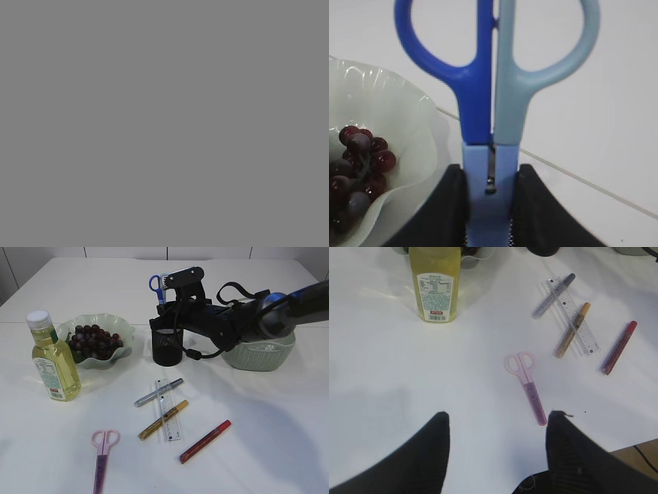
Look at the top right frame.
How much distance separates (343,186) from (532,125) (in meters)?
0.196

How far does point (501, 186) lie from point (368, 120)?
26.4 centimetres

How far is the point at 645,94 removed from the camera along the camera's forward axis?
1.363 ft

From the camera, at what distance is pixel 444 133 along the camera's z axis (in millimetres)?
352

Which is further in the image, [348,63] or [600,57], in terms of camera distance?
[600,57]

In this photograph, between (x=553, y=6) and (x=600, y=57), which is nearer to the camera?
(x=600, y=57)

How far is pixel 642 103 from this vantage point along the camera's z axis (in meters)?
0.401

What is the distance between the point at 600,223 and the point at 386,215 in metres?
0.170

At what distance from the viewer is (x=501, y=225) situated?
0.125 meters

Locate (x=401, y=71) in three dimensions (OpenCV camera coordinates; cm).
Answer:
(-11.8, -6.8, 43.7)

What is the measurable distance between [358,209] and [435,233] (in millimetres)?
189

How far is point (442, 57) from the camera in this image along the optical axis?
18.38 inches

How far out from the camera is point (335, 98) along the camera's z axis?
34.4 cm

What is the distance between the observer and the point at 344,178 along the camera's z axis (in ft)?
0.827

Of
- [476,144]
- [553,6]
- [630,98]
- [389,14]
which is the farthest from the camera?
[553,6]

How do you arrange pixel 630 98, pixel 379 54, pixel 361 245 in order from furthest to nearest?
pixel 379 54 → pixel 630 98 → pixel 361 245

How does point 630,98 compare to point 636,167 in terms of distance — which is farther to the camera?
point 630,98

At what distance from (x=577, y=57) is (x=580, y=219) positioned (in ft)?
0.705

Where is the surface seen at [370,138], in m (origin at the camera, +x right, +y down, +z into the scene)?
(-0.113, 0.014, 0.314)

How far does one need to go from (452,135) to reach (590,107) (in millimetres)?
162

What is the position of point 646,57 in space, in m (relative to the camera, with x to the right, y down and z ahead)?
(0.217, -0.093, 0.483)

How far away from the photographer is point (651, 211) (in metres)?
0.289

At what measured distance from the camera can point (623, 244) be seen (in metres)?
0.267
